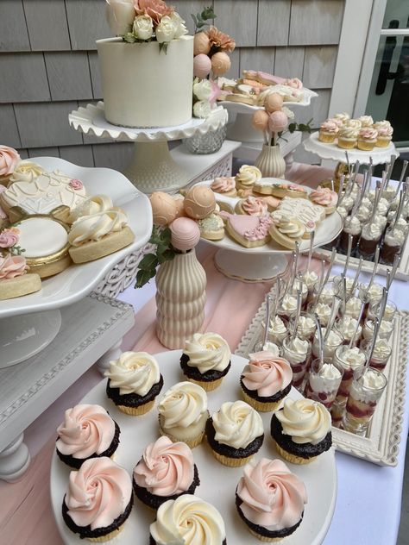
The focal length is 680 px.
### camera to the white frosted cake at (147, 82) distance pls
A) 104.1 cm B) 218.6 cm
A) 104.1 cm

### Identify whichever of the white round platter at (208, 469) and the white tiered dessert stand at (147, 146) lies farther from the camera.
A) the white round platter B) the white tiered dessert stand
B) the white tiered dessert stand

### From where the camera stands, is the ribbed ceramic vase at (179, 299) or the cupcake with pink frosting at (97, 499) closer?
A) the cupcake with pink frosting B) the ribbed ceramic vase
A) the cupcake with pink frosting

